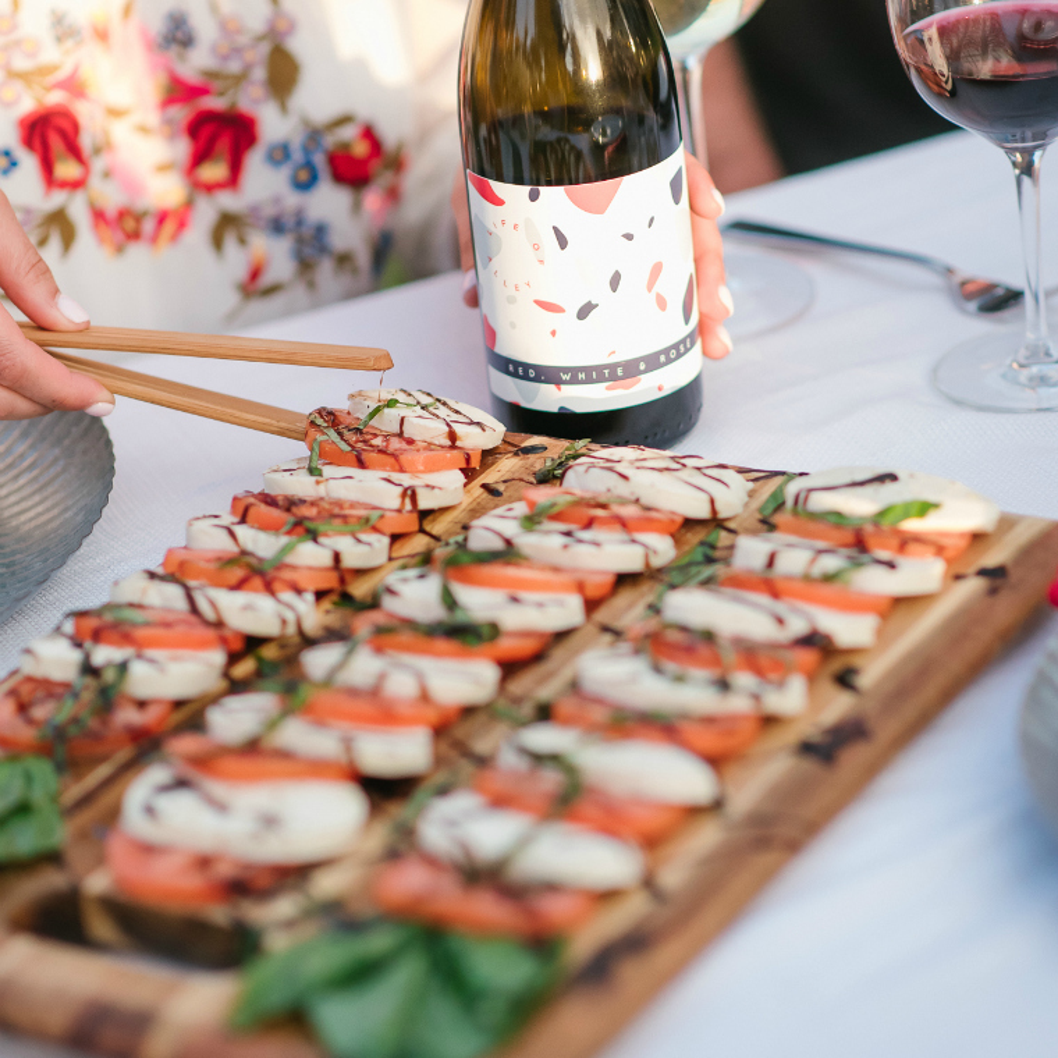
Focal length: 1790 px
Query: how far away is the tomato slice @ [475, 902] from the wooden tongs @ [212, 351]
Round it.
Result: 27 centimetres
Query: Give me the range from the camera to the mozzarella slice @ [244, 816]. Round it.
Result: 47 centimetres
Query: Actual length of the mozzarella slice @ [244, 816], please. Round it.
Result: 6 centimetres
